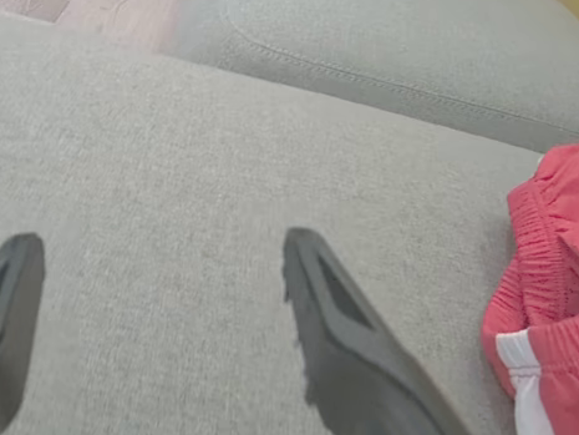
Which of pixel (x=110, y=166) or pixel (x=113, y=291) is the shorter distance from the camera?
Pixel (x=113, y=291).
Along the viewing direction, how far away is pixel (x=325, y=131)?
About 41.0 cm.
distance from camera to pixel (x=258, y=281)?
About 27.6 cm.
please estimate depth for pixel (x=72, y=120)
About 32.9 cm.
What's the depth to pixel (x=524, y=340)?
About 24.9 cm.
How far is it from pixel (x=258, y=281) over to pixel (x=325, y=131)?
About 16.3 cm.
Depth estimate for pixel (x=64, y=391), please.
About 20.6 cm.
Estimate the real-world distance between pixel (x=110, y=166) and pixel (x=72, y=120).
About 4.6 cm.
